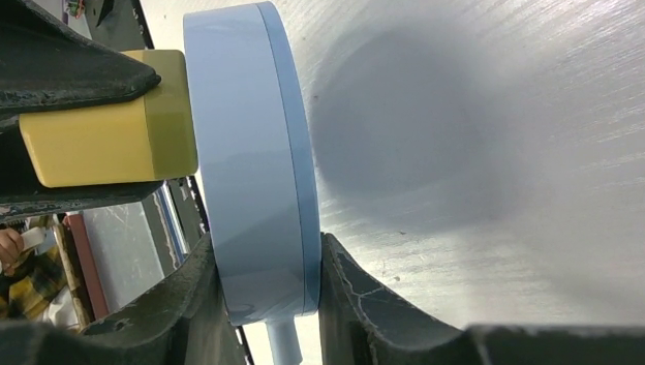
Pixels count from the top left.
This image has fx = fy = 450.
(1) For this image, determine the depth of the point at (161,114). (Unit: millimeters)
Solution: approximately 113 millimetres
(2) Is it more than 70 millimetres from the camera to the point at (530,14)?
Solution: yes
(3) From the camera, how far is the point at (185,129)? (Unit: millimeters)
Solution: approximately 118 millimetres
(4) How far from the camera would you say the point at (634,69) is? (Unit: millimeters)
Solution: approximately 114 millimetres
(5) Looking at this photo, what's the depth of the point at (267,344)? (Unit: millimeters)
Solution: approximately 286 millimetres
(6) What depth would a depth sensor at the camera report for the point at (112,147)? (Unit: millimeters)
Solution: approximately 113 millimetres
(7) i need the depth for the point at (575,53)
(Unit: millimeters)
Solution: approximately 123 millimetres
